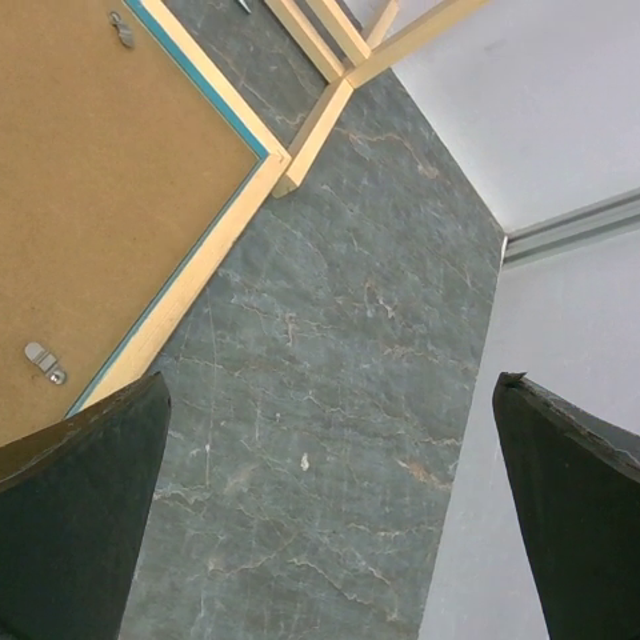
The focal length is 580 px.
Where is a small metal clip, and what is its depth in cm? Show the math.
Location: (43, 359)
Edges: (30, 343), (64, 380)
Size in the image = √((64 − 30)² + (380 − 343)²) = 50 px
Actual size ≈ 2.2 cm
Depth = focal length × actual size ÷ size in the image = 580 × 2.2 ÷ 50 = 25.5 cm
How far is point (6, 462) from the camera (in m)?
0.088
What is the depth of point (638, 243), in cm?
55.3
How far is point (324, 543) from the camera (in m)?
0.354
